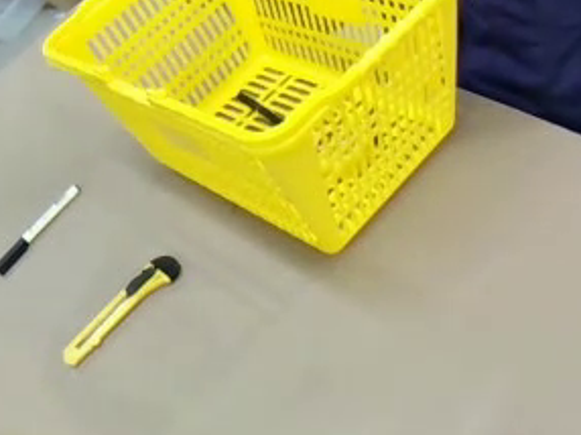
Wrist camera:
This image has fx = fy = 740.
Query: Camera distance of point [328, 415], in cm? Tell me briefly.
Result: Maybe 57 cm.
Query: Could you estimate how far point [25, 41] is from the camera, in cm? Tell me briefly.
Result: Maybe 303 cm.
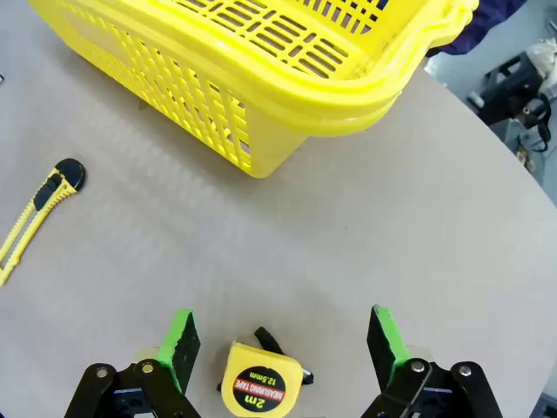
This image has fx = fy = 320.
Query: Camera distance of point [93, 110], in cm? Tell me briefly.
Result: Maybe 26 cm.
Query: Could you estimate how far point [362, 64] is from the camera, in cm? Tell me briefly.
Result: Maybe 30 cm.
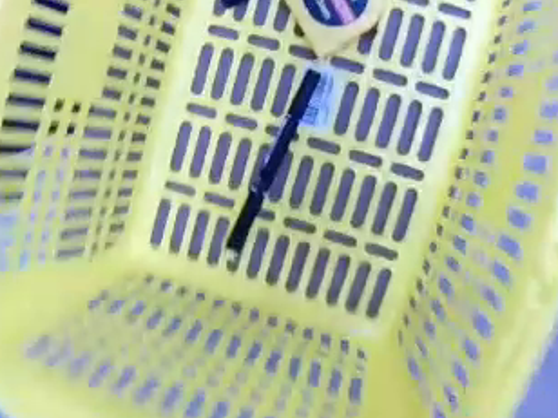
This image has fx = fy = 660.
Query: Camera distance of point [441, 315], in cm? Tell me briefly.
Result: Maybe 33 cm.
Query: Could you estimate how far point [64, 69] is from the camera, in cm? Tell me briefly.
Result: Maybe 31 cm.
